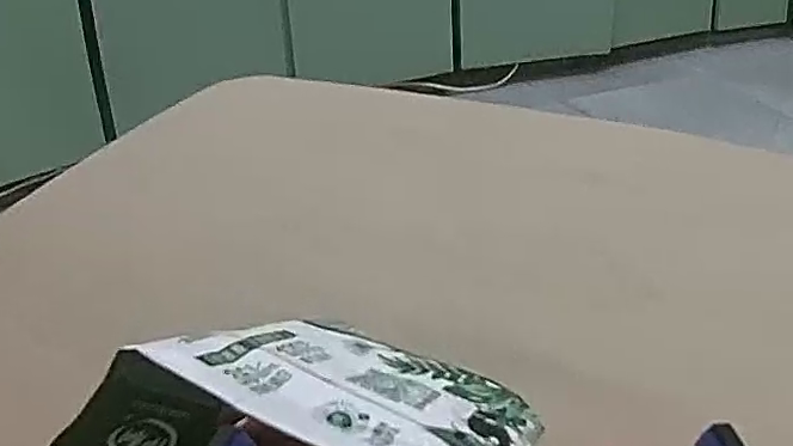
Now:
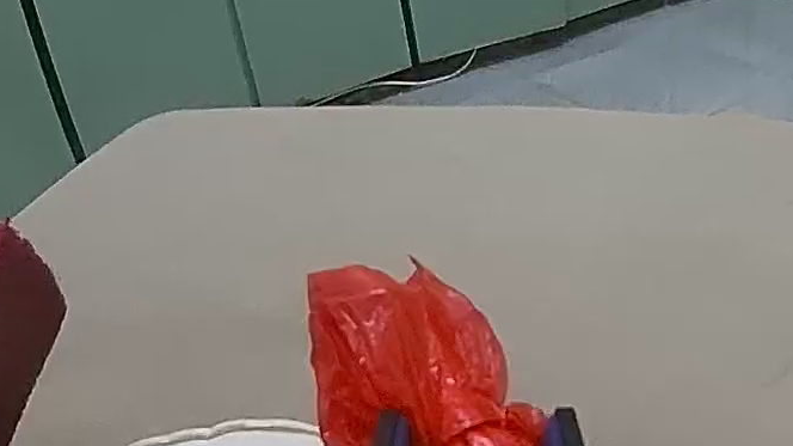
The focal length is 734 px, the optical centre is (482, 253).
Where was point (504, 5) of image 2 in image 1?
[552, 23]
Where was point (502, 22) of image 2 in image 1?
[547, 40]
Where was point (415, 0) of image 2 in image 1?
[465, 4]
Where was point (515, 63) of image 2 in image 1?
[555, 84]
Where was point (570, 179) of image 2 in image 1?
[726, 213]
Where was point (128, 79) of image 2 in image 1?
[166, 42]
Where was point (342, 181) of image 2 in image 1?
[475, 179]
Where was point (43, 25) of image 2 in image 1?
out of view
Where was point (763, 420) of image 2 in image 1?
out of view
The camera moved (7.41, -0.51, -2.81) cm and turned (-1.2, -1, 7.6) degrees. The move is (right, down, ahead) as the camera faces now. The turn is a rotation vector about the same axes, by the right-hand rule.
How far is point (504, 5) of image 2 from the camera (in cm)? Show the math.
Same point in image 1: (552, 23)
Lens distortion: too large to triangulate
Depth by eye ≈ 190.0 cm
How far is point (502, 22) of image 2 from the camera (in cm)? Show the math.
Same point in image 1: (547, 40)
Lens distortion: too large to triangulate
Depth by eye ≈ 191.9 cm
